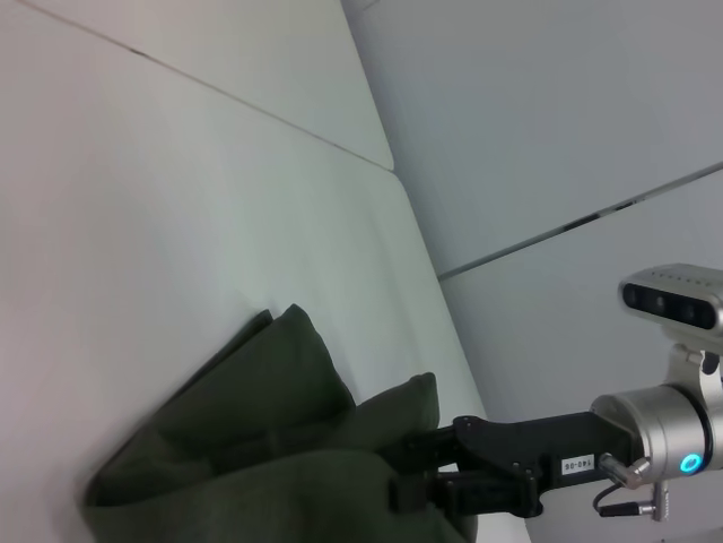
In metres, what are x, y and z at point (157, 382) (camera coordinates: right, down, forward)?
(-0.102, 0.055, 0.357)

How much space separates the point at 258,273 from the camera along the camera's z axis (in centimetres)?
48.4

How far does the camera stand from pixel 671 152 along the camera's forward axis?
76.6cm

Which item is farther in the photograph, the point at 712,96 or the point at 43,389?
the point at 712,96

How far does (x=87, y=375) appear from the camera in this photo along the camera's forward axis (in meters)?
0.32

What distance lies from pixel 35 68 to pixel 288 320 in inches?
7.94

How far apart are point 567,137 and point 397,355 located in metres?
0.36

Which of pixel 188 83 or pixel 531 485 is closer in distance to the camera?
pixel 531 485

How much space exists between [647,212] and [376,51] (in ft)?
1.31

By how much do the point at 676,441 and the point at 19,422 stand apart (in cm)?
35.4

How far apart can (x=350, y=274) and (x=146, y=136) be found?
24.9cm

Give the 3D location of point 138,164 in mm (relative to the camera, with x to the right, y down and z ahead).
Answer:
(-128, -66, 411)

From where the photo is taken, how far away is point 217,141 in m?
0.50

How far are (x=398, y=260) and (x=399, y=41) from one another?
328 millimetres

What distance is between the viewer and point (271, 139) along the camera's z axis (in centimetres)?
58.3

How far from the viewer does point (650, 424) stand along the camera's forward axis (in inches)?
16.30

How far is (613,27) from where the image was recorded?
790 mm

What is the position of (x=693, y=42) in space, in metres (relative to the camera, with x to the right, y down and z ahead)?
(0.368, -0.254, 0.756)

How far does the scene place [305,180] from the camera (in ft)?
2.02

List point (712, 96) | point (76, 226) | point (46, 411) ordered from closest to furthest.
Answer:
point (46, 411) → point (76, 226) → point (712, 96)

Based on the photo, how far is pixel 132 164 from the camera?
0.41 meters

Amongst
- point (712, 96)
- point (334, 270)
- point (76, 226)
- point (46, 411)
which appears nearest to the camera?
point (46, 411)
